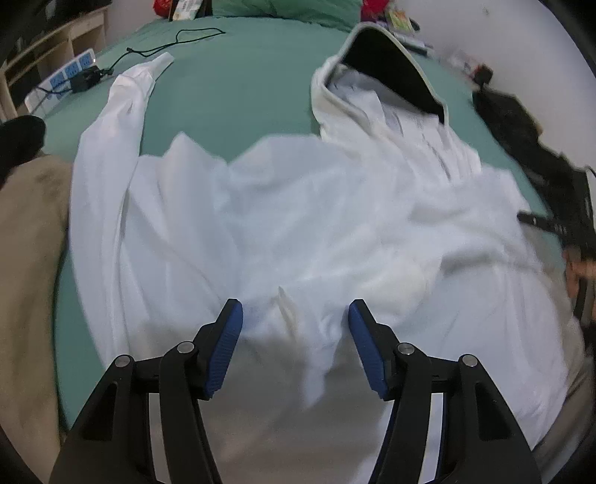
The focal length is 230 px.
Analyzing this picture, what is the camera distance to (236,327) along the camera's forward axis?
0.095 meters

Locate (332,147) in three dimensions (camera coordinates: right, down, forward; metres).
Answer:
(0.028, -0.074, 0.164)

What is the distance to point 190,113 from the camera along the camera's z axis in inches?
7.09

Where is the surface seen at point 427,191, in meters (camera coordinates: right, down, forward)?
(0.108, -0.044, 0.164)

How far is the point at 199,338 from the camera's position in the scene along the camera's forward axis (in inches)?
3.03

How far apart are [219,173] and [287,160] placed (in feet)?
0.152

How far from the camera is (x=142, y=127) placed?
0.161 meters

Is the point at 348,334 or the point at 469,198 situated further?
the point at 469,198

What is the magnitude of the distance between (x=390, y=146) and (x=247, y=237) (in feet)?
0.478

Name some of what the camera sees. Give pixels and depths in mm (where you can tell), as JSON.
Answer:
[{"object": "large white hooded garment", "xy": [298, 224], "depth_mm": 129}, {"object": "green bed", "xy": [231, 86], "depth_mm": 214}, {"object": "beige cloth", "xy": [29, 261]}, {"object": "power strip", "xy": [59, 79]}]

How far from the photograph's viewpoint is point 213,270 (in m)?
0.116

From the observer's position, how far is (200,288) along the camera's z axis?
0.109 meters

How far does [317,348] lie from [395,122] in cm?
23.8

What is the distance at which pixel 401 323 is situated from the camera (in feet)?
0.375

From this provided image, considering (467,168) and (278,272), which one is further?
(467,168)

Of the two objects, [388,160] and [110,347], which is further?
[388,160]

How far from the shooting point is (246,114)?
18.9 centimetres

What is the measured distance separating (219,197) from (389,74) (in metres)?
0.270
